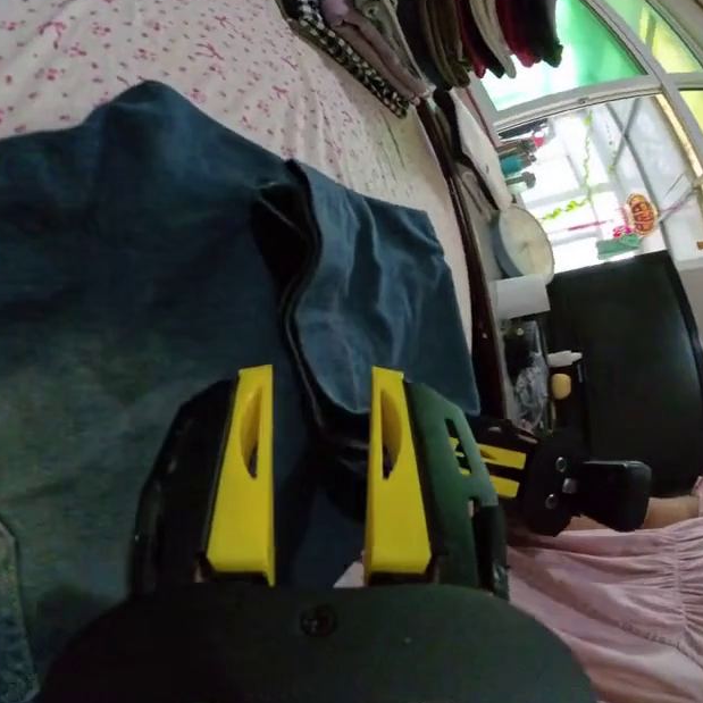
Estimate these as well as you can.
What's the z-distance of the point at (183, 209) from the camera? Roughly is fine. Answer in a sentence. Seen from the camera, the point at (183, 209) lies at a depth of 15cm.
